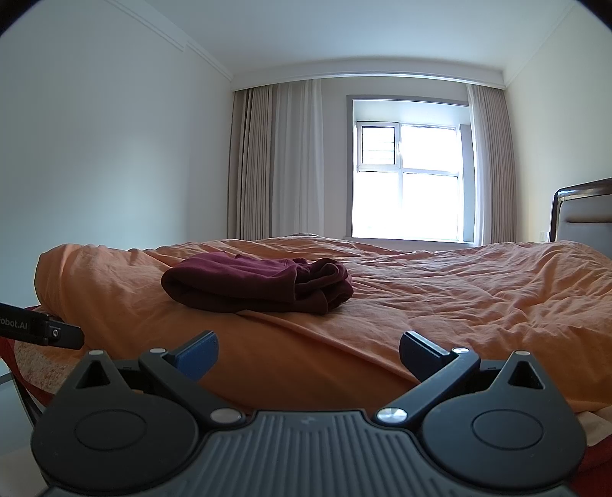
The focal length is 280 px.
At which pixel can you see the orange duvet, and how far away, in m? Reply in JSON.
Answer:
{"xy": [440, 290], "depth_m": 0.495}

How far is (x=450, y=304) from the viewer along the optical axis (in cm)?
40.5

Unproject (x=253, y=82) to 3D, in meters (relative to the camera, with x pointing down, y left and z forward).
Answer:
(-2.152, 0.657, 2.827)

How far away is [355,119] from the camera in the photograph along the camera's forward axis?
10.125 feet

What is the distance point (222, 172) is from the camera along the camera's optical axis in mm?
3000

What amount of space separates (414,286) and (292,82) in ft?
10.596

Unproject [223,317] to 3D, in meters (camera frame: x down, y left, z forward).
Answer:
(0.061, 0.098, 0.317)

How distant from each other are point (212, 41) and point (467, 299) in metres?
3.090

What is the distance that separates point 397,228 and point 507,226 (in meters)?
1.269

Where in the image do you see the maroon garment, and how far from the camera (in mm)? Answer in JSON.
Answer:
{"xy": [256, 285], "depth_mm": 324}

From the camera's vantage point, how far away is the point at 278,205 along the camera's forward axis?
309.5 cm

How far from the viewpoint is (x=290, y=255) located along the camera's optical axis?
844mm

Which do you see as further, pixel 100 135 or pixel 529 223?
pixel 529 223

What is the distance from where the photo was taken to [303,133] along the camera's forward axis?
2929 mm

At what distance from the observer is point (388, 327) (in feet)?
1.023

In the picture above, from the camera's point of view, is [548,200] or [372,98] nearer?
[548,200]

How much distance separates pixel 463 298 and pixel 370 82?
3150 mm

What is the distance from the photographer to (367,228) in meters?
3.165
